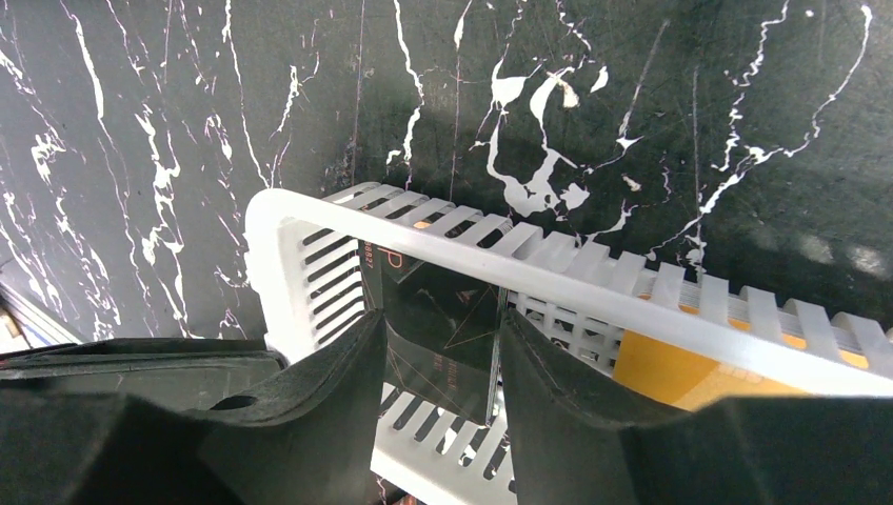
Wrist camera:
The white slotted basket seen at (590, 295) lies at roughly 9.2 cm from the camera.
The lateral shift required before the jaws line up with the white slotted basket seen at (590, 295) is 3.0 cm right.
